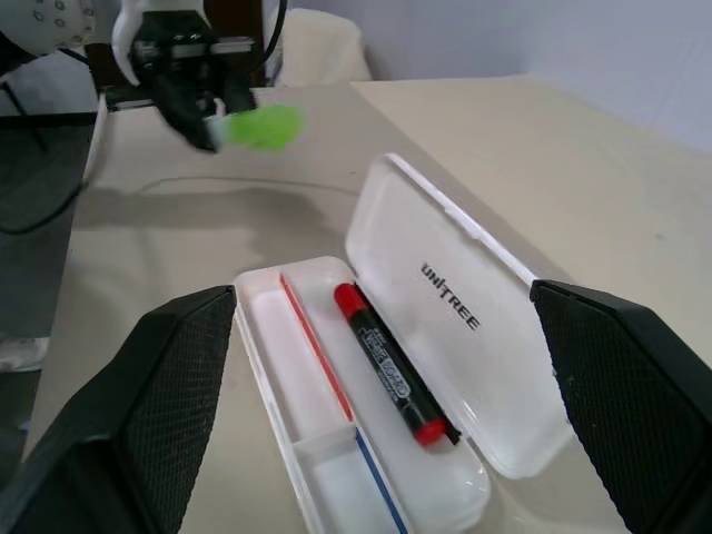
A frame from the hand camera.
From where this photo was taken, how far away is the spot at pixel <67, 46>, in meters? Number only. 0.287
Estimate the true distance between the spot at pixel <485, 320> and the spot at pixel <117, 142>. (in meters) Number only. 0.461
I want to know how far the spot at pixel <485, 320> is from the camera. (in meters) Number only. 0.243
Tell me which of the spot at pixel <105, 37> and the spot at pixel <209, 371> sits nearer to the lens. spot at pixel <209, 371>
